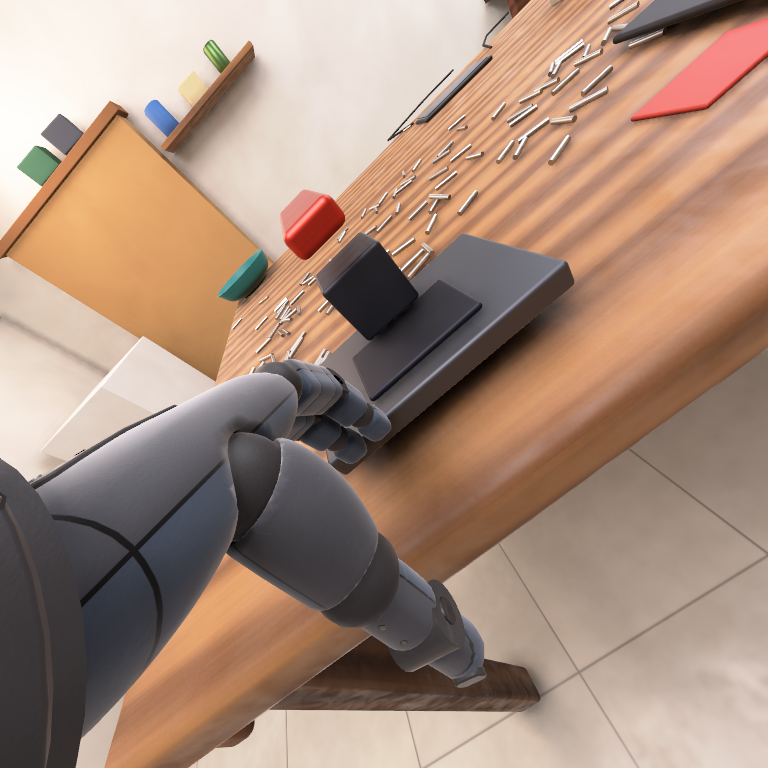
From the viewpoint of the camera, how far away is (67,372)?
1.914 metres

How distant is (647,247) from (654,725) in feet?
2.600

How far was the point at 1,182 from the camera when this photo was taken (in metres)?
1.565

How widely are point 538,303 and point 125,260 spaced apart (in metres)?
2.259

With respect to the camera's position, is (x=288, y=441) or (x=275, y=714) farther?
(x=275, y=714)

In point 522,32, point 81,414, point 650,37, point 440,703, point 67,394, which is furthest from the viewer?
point 67,394

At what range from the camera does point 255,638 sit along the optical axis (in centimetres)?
20.5

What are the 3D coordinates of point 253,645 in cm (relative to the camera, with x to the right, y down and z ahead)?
(-8.1, 16.2, 20.2)

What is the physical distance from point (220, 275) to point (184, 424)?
218.3 cm

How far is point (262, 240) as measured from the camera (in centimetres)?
199.3

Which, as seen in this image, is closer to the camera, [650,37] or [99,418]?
[650,37]

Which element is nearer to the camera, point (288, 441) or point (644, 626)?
point (288, 441)

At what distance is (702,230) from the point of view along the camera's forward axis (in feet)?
0.574

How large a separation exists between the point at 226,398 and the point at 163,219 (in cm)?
217.4

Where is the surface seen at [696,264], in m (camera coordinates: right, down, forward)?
(0.159, -0.061, 0.166)

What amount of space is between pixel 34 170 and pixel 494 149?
215.4 cm

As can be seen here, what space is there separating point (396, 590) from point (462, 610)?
3.012ft

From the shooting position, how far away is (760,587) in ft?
1.820

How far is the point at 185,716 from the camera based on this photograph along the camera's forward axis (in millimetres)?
205

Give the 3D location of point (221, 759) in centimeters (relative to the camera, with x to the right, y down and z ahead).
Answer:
(-49.4, 114.1, 99.0)

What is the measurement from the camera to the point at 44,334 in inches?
75.89

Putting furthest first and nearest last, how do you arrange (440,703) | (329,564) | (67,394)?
(67,394)
(440,703)
(329,564)

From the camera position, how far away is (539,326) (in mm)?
207
